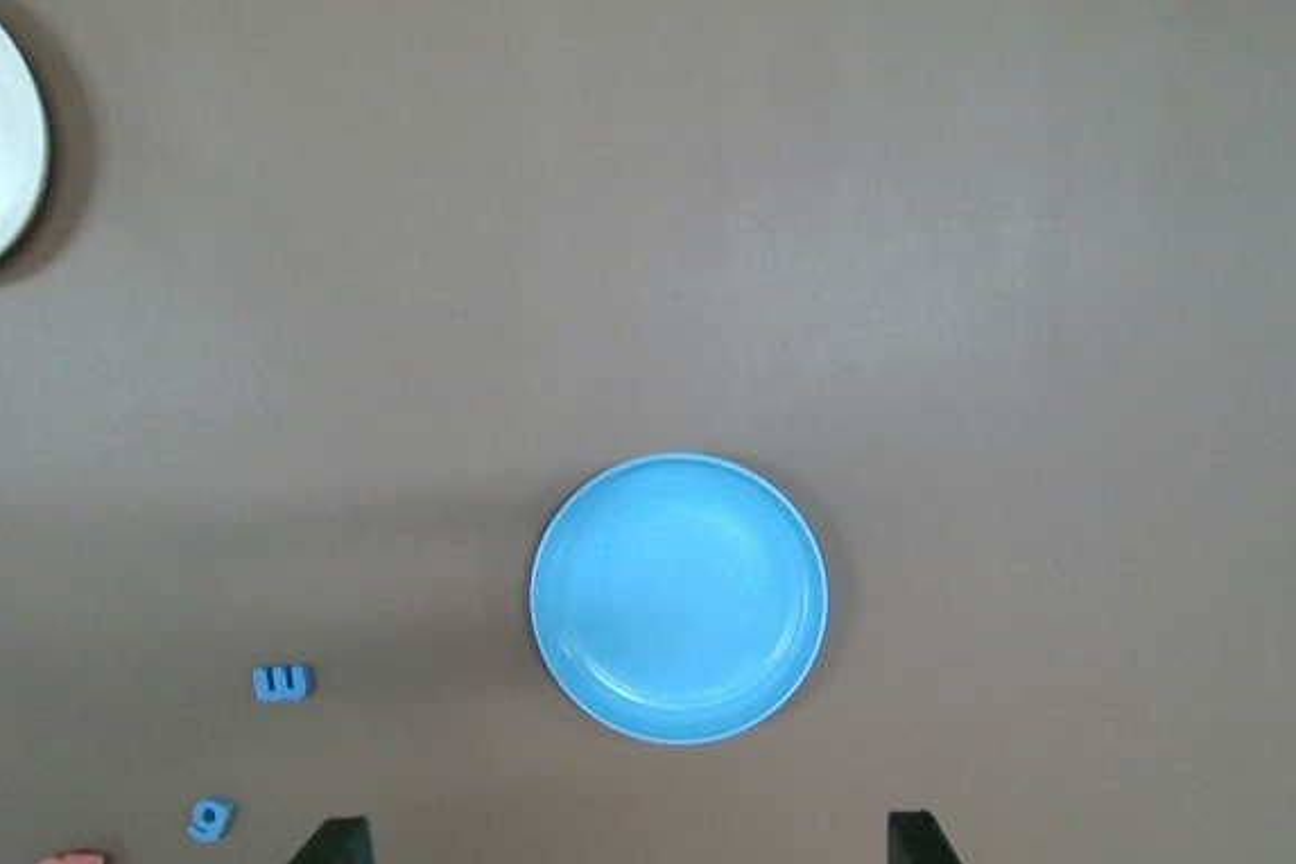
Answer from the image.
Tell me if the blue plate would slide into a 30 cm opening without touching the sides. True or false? True
